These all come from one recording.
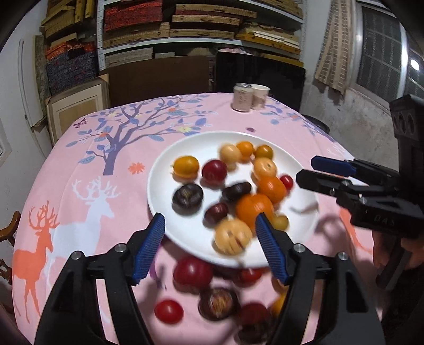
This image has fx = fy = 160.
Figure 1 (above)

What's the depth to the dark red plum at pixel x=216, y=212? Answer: about 18.5 cm
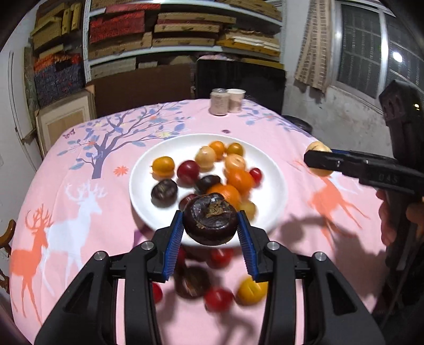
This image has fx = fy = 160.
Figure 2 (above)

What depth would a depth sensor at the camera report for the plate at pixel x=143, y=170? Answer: about 26.6 cm
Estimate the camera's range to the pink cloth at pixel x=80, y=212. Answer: about 20.5 cm
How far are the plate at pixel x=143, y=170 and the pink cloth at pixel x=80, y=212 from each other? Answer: about 14.0 cm
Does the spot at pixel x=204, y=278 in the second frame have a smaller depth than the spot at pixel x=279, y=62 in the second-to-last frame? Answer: yes
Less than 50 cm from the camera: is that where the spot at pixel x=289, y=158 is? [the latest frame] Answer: yes
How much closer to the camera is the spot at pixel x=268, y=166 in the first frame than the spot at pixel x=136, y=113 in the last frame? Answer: 29.0 cm
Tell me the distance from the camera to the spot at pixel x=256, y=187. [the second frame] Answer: about 27.7 cm
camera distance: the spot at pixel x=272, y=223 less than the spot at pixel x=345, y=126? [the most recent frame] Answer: yes
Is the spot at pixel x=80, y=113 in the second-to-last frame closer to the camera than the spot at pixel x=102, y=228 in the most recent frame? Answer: no
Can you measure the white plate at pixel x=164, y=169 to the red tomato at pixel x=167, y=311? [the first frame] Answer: about 19.4 cm
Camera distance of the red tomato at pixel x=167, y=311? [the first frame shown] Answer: about 10.9 cm
